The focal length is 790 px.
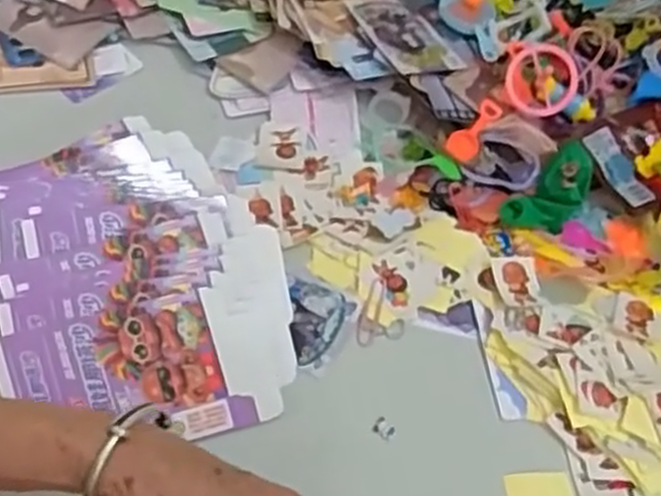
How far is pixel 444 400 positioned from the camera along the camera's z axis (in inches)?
18.70

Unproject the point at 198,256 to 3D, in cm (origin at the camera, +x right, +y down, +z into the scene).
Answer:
(-7.8, 0.7, 46.7)

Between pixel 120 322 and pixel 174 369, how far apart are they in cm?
4.0

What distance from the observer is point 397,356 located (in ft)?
1.61

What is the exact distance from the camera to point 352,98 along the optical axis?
1.988 feet

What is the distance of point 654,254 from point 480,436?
19.6 centimetres

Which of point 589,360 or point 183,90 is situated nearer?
point 589,360

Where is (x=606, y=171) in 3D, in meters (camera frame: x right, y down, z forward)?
(0.194, -0.050, 0.585)

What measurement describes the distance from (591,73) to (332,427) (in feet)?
1.12

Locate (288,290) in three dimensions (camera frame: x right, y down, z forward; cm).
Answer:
(-2.7, 2.9, 50.4)

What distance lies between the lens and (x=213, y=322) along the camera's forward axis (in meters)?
0.46

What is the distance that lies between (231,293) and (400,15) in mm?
283

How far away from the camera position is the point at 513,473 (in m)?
0.46

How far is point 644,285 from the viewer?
0.53m

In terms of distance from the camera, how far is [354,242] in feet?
1.74

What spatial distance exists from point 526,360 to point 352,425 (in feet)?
0.39

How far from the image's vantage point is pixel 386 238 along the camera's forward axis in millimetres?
532

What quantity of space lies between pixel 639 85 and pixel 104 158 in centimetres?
39.3

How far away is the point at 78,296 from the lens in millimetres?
439
